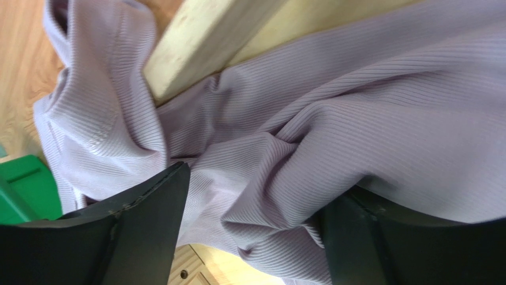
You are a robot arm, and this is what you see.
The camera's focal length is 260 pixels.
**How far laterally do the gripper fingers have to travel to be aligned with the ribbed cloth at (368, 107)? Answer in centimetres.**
right: 4.6 cm

